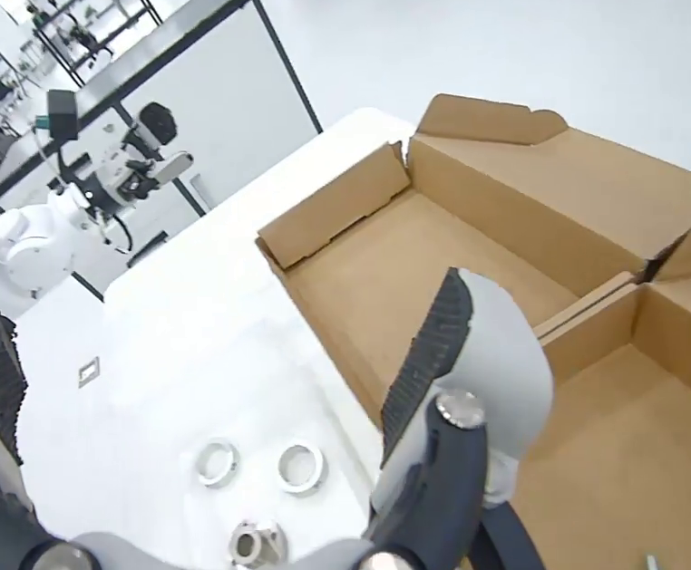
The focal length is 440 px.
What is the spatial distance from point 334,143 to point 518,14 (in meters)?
1.891

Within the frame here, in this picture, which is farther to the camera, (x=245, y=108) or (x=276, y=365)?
(x=245, y=108)

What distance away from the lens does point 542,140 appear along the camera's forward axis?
688 millimetres

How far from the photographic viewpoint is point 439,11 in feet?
8.226

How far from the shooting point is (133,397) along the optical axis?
21.28 inches

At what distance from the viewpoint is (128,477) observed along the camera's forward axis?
0.463 metres

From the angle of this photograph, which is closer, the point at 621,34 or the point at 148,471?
the point at 148,471

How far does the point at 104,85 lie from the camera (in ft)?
2.774

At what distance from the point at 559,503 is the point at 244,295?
16.02 inches

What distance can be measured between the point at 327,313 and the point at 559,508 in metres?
0.277

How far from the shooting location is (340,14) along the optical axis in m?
3.124

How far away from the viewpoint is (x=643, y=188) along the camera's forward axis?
22.01 inches

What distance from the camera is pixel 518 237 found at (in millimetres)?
476

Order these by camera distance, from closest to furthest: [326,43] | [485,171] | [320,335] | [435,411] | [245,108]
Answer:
1. [435,411]
2. [320,335]
3. [485,171]
4. [245,108]
5. [326,43]

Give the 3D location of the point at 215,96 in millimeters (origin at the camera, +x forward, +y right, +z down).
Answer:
(903, -281, -407)

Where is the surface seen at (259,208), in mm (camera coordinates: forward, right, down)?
(715, -146, -124)

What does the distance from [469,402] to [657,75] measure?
189.6 cm

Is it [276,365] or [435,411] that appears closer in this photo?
[435,411]

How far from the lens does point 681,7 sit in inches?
68.31

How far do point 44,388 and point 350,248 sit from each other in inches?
77.64

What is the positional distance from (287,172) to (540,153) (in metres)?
0.373

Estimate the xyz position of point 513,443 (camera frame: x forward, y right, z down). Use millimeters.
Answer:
(90, 31, 30)

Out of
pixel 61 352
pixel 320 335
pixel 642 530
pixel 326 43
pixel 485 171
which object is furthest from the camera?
pixel 326 43
